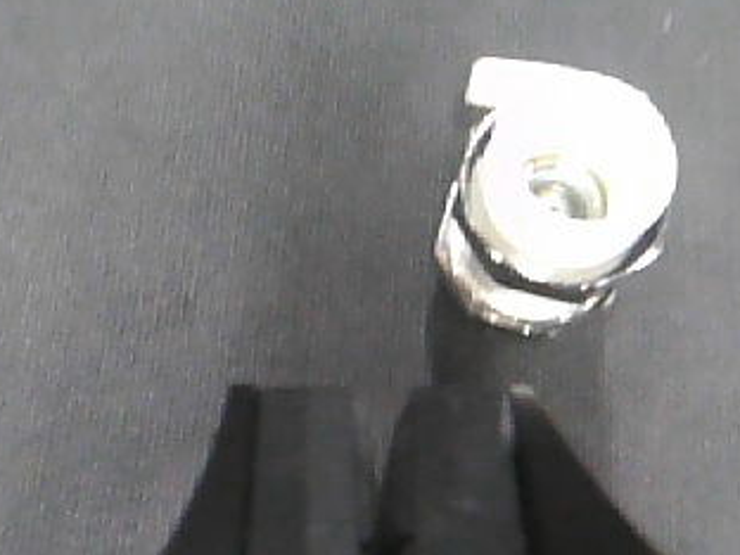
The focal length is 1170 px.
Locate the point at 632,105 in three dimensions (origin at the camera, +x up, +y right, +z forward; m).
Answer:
(0.040, 0.062, 0.273)

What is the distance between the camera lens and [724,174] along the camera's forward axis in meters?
0.373

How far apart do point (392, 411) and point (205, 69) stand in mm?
124

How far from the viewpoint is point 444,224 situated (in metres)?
0.321

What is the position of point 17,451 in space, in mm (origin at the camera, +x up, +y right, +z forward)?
(-48, -98, 337)

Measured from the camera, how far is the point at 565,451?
0.102m

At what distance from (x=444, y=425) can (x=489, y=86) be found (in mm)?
219

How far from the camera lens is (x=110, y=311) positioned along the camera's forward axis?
1.150 ft

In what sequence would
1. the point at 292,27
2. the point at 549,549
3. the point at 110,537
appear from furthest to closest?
the point at 292,27, the point at 110,537, the point at 549,549

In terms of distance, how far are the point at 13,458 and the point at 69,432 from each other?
0.016 m

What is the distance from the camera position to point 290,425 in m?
0.104

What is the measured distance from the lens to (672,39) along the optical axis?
1.263 feet

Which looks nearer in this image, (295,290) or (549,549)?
(549,549)

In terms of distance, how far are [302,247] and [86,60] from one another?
0.306 feet

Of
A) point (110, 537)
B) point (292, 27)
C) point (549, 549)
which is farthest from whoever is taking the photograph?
point (292, 27)

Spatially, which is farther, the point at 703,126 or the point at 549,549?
the point at 703,126

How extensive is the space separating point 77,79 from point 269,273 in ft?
0.292

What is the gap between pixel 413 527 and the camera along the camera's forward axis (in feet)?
0.306

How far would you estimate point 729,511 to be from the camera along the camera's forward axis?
34.4 cm

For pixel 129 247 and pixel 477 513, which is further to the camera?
pixel 129 247

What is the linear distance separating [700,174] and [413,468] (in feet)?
0.967

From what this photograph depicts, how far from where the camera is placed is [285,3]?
38.2 centimetres

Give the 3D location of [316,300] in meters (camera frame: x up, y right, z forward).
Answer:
(-0.007, -0.016, 0.355)
